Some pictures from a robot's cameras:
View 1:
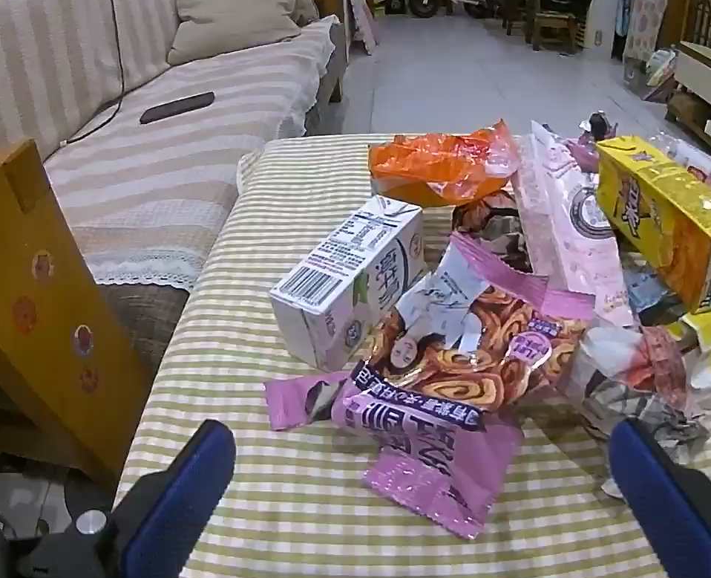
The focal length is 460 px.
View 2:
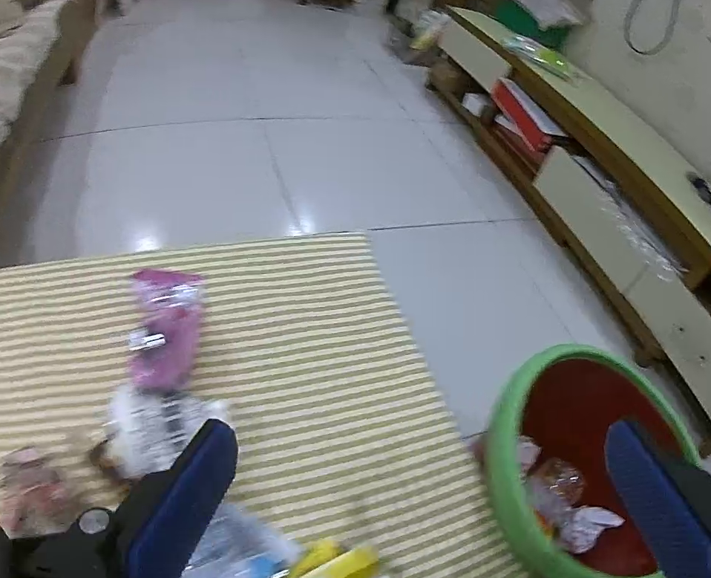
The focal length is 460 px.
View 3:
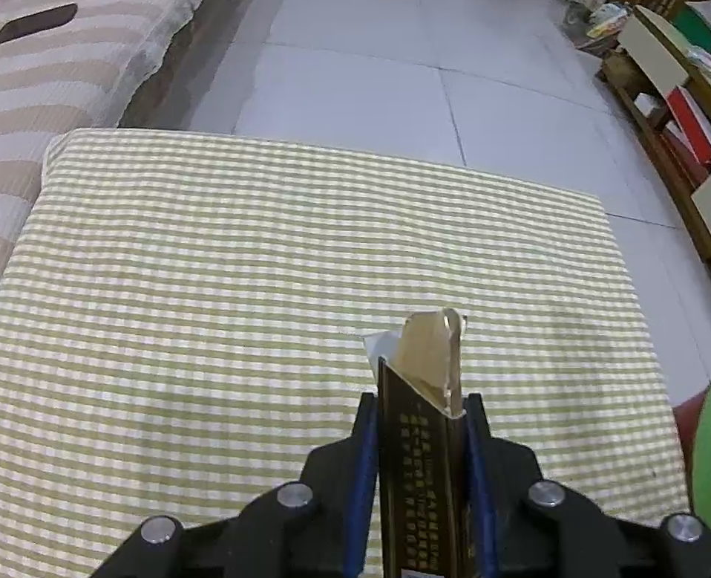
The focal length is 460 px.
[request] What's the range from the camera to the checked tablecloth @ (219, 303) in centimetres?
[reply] about 29.6 cm
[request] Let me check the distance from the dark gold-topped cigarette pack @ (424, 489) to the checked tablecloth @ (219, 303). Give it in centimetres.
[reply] about 23.1 cm
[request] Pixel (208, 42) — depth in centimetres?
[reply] about 128.1 cm
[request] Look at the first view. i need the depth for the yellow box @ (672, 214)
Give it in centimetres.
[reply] about 20.6 cm
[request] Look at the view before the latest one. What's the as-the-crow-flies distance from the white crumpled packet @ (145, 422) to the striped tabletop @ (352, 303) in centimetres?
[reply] about 22.5 cm
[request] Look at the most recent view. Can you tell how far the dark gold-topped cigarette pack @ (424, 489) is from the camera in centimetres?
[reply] about 9.5 cm
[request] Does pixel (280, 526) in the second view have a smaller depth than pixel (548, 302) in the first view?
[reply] no
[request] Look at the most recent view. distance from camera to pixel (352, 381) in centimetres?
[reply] about 28.2 cm
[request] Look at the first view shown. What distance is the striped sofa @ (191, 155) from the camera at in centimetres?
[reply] about 66.7 cm
